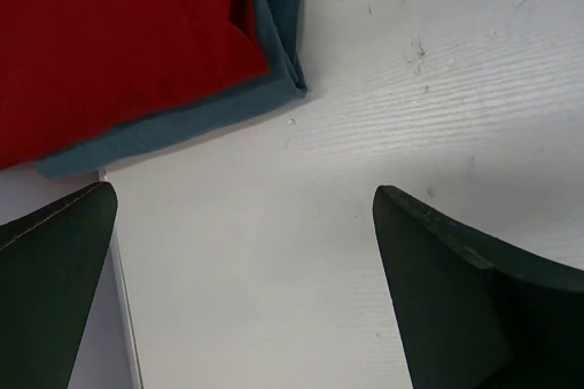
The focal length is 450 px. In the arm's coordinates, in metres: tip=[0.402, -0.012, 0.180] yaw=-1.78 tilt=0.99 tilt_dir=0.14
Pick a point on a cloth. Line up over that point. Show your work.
Cloth: pixel (110, 17)
Going straight down, the gripper lands at: (368, 172)
Gap right in the image: about -0.133 m
Gap up in the image: about 0.095 m
Image right, in the arm's axes = (cos(yaw), sin(yaw)) = (cos(-1.78), sin(-1.78)) = (-0.208, -0.978)
Image up, in the arm's axes = (-sin(yaw), cos(yaw)) = (0.978, -0.208)
Move = gap right * image right + gap up * image up = -0.133 * (-0.208, -0.978) + 0.095 * (0.978, -0.208) = (0.121, 0.110) m
Target = tip + move = (0.402, -0.012) + (0.121, 0.110) = (0.523, 0.098) m
Distance to move = sqrt(0.121^2 + 0.110^2) = 0.164 m
Already lined up (within 0.02 m)? 0.164 >= 0.02, so no
